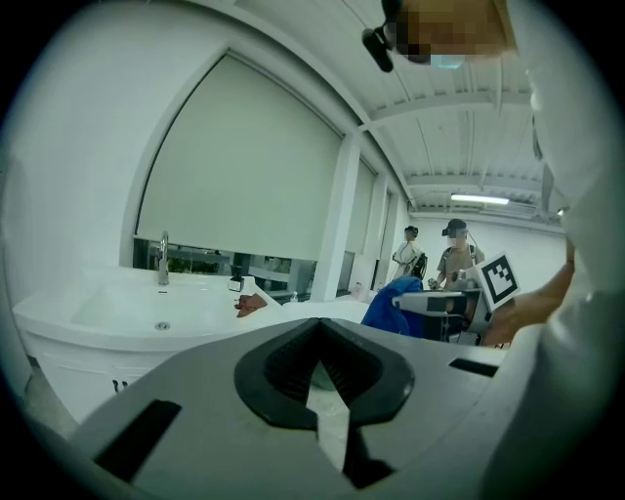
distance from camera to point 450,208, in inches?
Approximately 103.6 inches.
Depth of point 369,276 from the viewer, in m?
Around 2.144 metres.
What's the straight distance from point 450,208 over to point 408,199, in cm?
Approximately 105.9 centimetres.
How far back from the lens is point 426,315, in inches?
It's 6.9 inches away.
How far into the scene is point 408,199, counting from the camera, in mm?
Maybe 2950 millimetres.
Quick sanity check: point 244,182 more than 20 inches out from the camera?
yes
